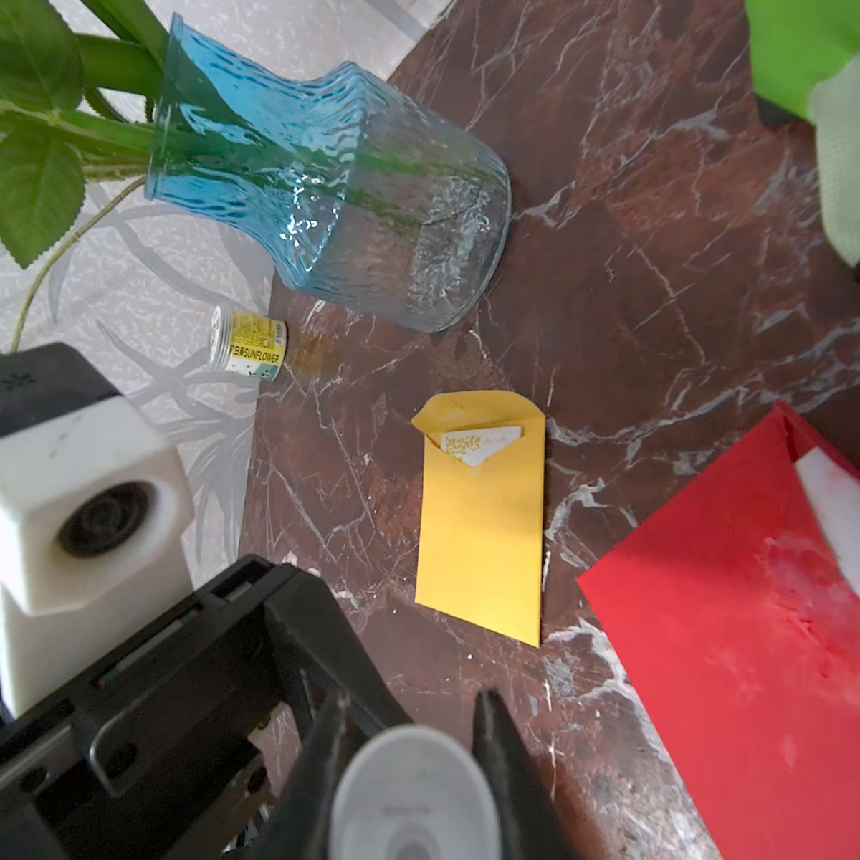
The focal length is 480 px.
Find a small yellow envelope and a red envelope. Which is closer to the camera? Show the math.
Small yellow envelope: pixel (480, 503), depth ≈ 29.2 cm
Red envelope: pixel (848, 747), depth ≈ 14.5 cm
Compare the depths: 14.5 < 29.2
Answer: red envelope
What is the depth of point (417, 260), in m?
0.289
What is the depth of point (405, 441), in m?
0.377
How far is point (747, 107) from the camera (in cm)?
19.4
